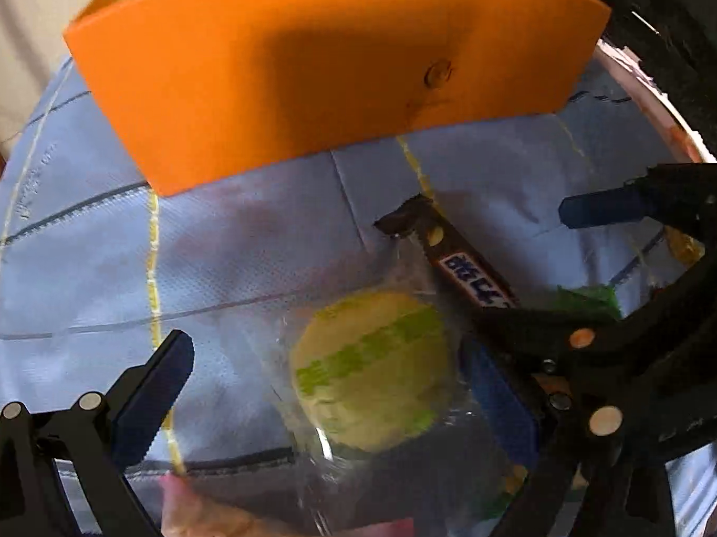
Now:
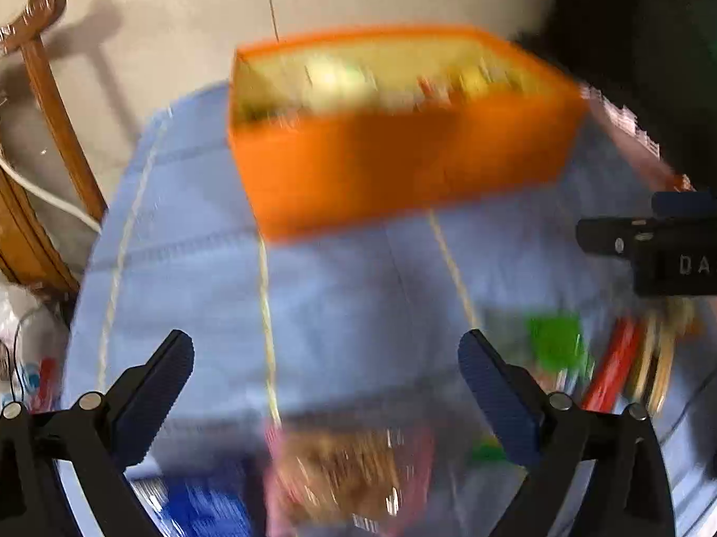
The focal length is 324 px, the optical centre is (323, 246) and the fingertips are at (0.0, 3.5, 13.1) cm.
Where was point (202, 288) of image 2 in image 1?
[78, 268]
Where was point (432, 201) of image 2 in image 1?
[399, 130]
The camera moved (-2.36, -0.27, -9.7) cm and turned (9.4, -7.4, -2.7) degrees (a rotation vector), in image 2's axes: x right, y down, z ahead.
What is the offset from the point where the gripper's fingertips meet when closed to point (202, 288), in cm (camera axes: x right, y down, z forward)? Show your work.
In image 1: (78, 268)
Lens distortion: too large to triangulate
Depth ≈ 26.7 cm
Right of the camera ≈ -10.5 cm
Down from the camera ≈ 3.7 cm
Offset = (right, down, depth) − fingertips = (-10.5, 3.7, 26.7) − (0.0, 3.5, 13.1) = (-10.5, 0.2, 13.6) cm
Between the fingers? no
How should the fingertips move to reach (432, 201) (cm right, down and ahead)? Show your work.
In image 1: (399, 130)
Lens distortion: too large to triangulate
Depth ≈ 28.2 cm
Right of the camera ≈ 10.0 cm
Down from the camera ≈ -4.1 cm
Offset = (right, down, depth) − fingertips = (10.0, -4.1, 28.2) − (0.0, 3.5, 13.1) = (10.0, -7.6, 15.1) cm
Between the fingers? no
